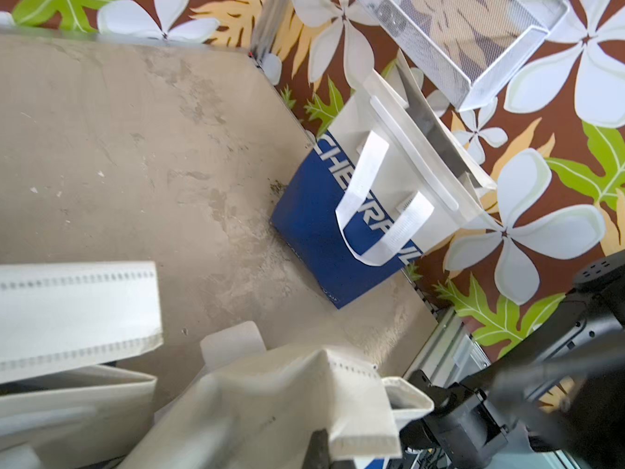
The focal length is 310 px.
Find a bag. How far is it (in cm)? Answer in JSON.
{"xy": [363, 215], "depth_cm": 40.3}
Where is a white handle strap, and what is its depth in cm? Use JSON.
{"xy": [419, 209], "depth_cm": 35.2}
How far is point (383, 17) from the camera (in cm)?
48.5
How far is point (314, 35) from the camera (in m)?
0.68
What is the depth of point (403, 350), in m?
0.57
